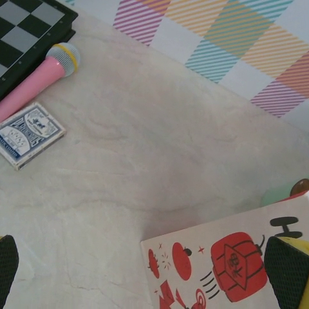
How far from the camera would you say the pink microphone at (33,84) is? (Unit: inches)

14.5 inches

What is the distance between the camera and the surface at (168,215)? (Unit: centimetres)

40.4 centimetres

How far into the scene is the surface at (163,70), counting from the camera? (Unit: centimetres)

53.6 centimetres

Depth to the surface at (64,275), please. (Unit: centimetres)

31.2 centimetres

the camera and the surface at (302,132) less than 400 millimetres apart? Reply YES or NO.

NO

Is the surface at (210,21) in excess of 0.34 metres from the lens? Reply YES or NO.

YES

